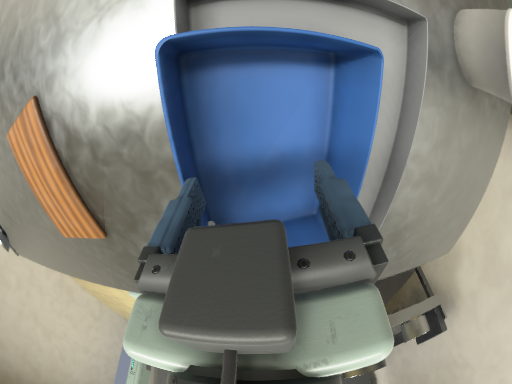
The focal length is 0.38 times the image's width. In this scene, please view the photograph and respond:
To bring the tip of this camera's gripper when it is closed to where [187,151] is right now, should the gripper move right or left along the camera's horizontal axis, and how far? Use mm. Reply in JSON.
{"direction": "left", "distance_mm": 74}

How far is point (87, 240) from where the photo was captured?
45.6 cm

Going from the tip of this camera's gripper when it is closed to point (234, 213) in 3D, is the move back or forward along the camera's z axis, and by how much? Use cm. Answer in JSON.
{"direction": "forward", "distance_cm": 14.7}

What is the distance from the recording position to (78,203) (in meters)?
0.34

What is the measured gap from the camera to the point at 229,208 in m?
0.30

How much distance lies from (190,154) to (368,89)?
213mm

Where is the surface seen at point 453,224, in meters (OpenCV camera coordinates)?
(0.671, 0.110, 0.407)

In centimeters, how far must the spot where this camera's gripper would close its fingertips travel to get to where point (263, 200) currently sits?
14.7

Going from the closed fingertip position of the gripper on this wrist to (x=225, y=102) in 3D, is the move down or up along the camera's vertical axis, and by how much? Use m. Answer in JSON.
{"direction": "up", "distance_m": 0.097}

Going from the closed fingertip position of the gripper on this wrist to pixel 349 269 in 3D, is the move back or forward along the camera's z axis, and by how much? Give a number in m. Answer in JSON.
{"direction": "back", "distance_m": 0.099}

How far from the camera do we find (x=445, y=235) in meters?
0.44

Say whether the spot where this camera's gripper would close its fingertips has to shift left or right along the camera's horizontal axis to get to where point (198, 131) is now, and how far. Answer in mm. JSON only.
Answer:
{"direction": "left", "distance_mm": 70}

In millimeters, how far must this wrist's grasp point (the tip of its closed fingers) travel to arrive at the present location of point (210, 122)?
110

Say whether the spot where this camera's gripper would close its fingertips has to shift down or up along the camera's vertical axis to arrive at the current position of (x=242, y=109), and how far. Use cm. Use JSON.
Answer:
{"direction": "up", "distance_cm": 9.1}

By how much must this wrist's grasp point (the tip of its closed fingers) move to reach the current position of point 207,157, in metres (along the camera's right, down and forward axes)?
(-0.063, -0.037, 0.083)

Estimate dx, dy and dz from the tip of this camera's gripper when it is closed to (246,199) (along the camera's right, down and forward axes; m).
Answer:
(-0.015, 0.019, 0.136)

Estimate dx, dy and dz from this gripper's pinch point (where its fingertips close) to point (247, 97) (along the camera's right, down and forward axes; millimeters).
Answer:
(-10, -104, 51)

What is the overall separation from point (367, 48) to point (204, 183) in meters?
0.25

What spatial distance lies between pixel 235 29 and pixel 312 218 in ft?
1.02

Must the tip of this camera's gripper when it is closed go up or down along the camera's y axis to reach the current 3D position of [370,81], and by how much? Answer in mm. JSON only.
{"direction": "up", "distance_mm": 107}
